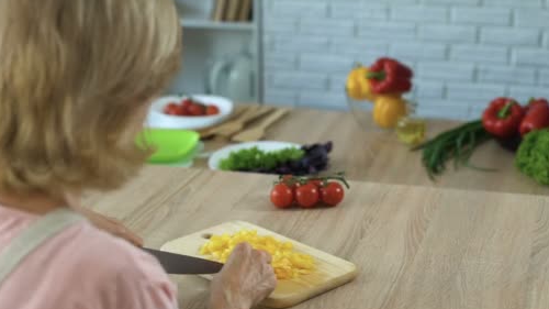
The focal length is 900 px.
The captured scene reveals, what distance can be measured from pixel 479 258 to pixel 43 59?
960mm

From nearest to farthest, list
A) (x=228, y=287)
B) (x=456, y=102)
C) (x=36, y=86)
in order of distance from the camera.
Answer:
(x=36, y=86), (x=228, y=287), (x=456, y=102)

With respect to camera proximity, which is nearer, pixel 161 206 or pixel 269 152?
pixel 161 206

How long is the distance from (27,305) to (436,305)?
715 mm

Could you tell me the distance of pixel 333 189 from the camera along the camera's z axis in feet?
6.44

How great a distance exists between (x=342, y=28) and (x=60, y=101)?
330 centimetres

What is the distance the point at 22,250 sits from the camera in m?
1.07

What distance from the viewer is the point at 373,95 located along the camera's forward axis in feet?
9.43

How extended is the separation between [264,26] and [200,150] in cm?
180

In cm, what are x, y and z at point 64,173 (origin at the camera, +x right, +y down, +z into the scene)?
(-25, 2, 109)

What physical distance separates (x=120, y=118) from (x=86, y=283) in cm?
20

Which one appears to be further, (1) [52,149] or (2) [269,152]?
(2) [269,152]

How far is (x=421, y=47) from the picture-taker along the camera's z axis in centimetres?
421

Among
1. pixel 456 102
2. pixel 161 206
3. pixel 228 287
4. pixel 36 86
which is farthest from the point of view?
pixel 456 102

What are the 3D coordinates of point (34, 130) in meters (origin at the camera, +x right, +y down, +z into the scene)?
(-0.28, -0.03, 1.07)

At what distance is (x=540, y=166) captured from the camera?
2375 mm

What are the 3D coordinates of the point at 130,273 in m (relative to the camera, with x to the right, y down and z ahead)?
(-0.17, 0.14, 1.08)

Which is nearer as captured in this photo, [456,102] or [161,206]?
[161,206]

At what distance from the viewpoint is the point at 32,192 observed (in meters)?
1.12

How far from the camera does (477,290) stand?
1549 millimetres

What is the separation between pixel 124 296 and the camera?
1081mm

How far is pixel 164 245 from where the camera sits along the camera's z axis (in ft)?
5.66

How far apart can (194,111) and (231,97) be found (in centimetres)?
152
